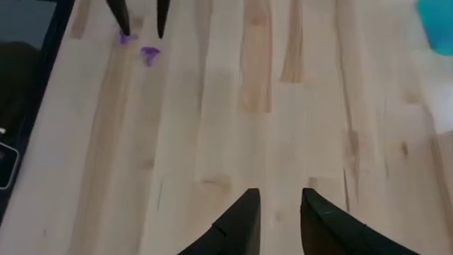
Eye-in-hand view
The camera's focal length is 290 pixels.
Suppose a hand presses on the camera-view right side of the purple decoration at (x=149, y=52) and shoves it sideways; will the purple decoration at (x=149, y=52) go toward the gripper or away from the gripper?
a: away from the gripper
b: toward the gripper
a
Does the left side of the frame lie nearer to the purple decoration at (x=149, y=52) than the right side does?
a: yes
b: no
a
